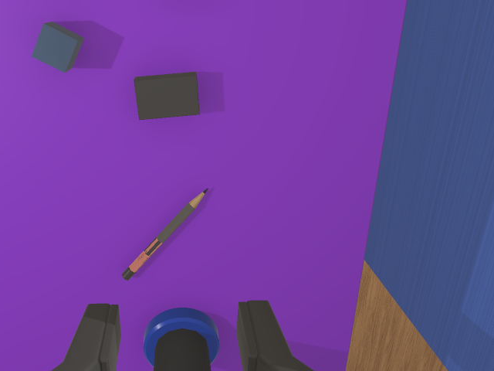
Prompt: Please check if the fingers are aligned to the block at (57, 46) within 50 millimeters. True or false?
Response: false

Prompt: Give the along-axis distance from the fingertip plane to the block at (167, 95). Measure in millimeters. No need to be exact.
Response: 283 millimeters or so.

Prompt: What's the approach-axis offset to the spot at pixel (370, 198) from the fingertips? Measure in millimeters. No need to be exact.
Response: 301 millimeters in the pointing direction.

Prompt: Is the pencil further left than the gripper is? True or false?
Response: true

Prompt: How far ahead along the tool axis is the pencil from the TCP? Measure in millimeters. No need to be exact.
Response: 287 millimeters forward.

